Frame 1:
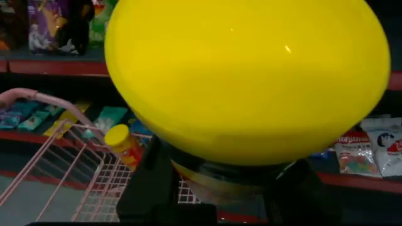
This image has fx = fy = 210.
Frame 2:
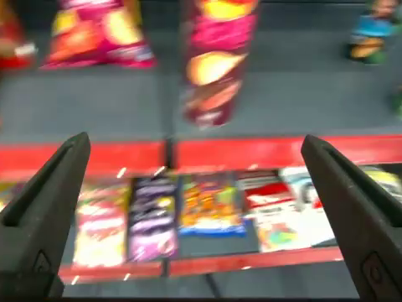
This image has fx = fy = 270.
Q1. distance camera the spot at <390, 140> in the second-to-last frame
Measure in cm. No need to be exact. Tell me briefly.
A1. That's 74 centimeters.

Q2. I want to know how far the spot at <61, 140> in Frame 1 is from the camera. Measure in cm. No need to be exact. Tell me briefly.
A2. Its depth is about 94 centimeters.

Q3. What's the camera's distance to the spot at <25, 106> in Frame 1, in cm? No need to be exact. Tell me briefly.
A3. It's about 115 centimeters away.

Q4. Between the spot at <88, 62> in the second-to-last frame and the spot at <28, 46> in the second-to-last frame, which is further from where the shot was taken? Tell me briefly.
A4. That's the spot at <28, 46> in the second-to-last frame.

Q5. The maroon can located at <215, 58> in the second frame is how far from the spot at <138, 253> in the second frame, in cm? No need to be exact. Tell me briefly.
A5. 51 centimeters

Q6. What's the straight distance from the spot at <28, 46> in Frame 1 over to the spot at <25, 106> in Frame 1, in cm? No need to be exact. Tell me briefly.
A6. Approximately 52 centimeters.

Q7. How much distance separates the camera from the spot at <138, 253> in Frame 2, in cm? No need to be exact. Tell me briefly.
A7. Roughly 63 centimeters from the viewpoint.

